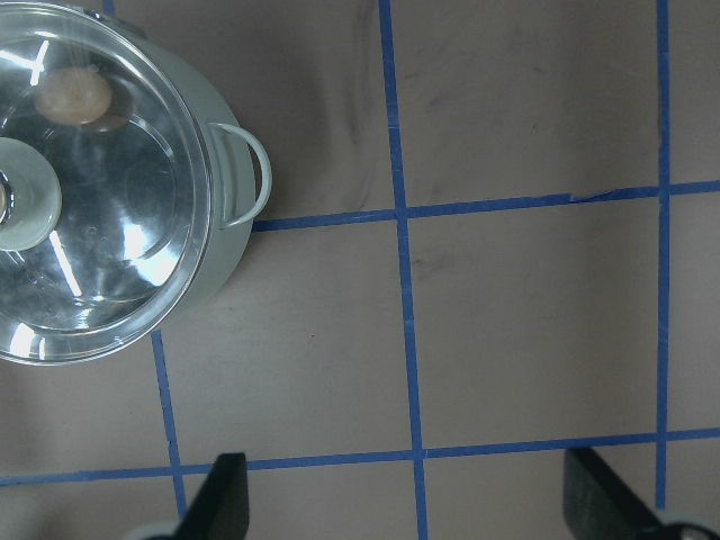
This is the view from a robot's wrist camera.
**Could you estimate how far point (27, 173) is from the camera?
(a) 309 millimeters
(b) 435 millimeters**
a

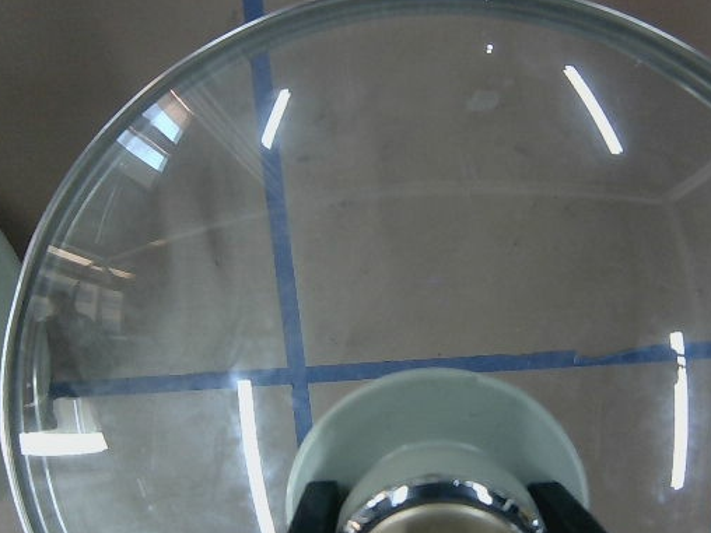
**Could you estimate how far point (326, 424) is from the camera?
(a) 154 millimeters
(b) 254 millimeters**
a

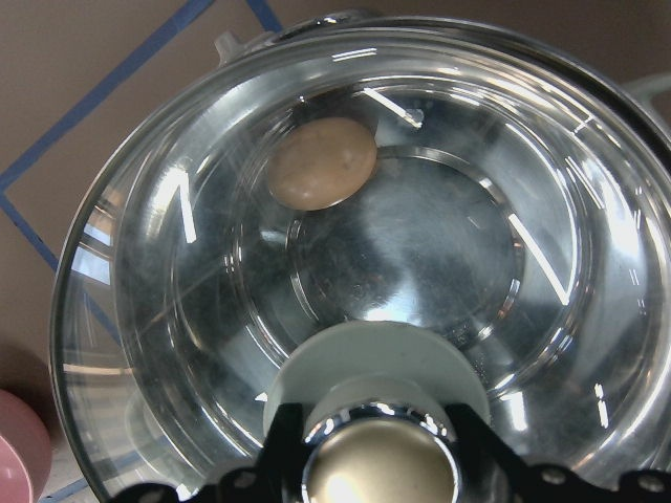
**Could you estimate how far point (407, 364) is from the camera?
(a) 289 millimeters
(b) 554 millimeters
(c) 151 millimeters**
c

